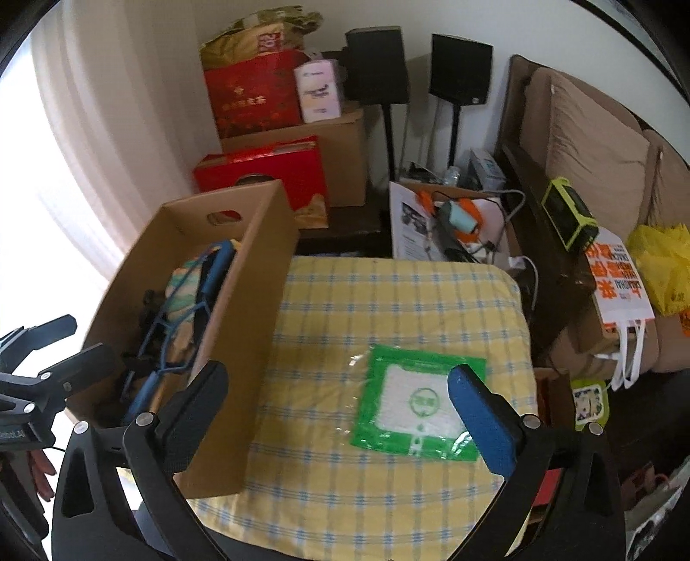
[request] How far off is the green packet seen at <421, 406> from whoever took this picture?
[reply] Its depth is about 0.248 m.
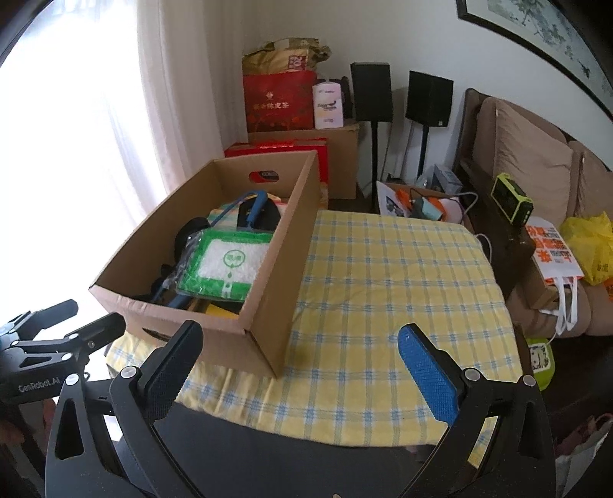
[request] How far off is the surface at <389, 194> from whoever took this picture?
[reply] Its depth is about 0.766 m.
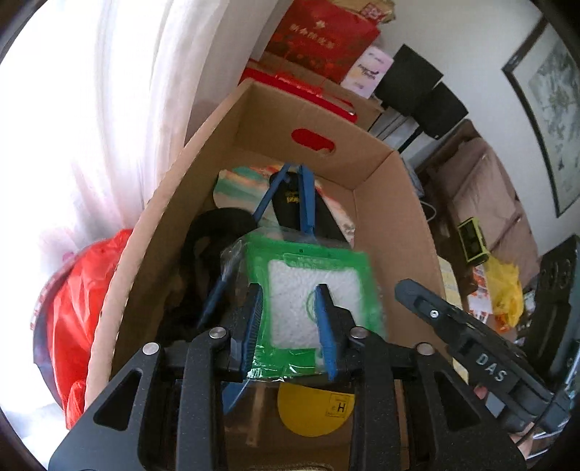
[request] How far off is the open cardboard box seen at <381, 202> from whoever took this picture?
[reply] Its depth is about 0.295 m.
